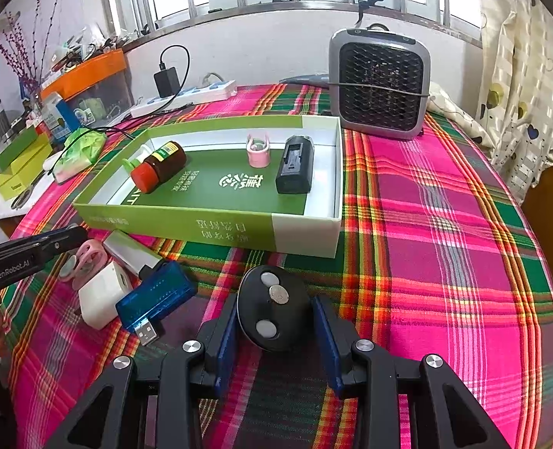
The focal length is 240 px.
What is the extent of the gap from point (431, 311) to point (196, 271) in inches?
5.94

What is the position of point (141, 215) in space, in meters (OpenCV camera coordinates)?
(-0.097, -0.008, 0.153)

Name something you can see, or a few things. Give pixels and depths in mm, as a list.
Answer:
- worktop [450,233]: 150 mm
- black puck [272,313]: 104 mm

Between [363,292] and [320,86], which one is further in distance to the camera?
[320,86]

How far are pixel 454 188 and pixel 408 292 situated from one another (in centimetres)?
14.0

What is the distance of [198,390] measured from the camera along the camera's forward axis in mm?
60

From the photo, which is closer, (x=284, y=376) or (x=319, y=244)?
(x=284, y=376)

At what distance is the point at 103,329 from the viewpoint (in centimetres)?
12.1

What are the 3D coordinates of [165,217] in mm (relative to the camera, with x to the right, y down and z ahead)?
(-75, -6, 149)

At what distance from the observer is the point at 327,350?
8.1cm

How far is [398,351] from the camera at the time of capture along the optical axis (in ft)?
0.33

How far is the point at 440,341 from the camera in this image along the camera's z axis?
99 mm

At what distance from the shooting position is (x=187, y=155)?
0.26 meters

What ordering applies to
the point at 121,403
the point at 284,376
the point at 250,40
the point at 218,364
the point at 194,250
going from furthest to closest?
the point at 250,40 → the point at 194,250 → the point at 284,376 → the point at 218,364 → the point at 121,403

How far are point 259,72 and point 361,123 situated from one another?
0.45 m

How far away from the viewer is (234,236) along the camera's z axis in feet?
0.49

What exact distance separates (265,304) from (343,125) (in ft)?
0.78

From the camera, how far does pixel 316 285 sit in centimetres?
13.5
